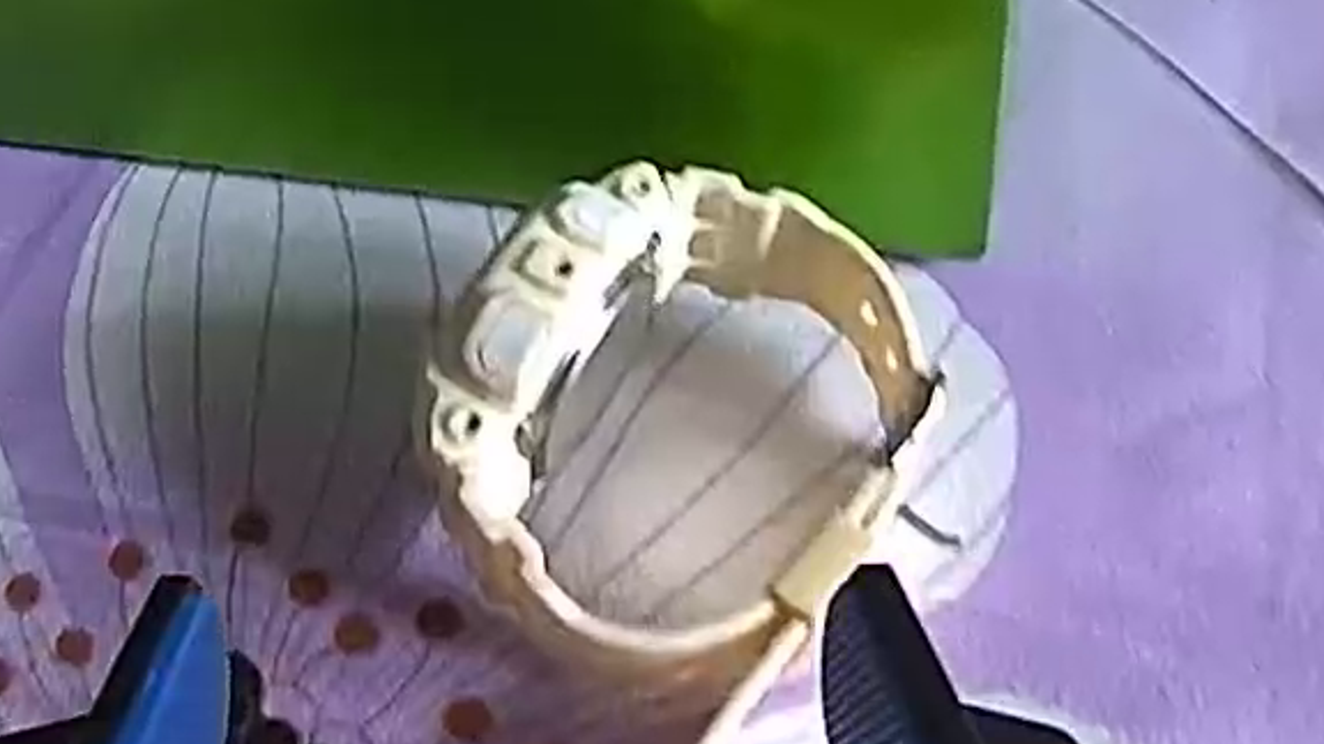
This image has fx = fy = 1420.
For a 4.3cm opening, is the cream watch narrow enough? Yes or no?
No

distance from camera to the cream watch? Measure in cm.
17cm

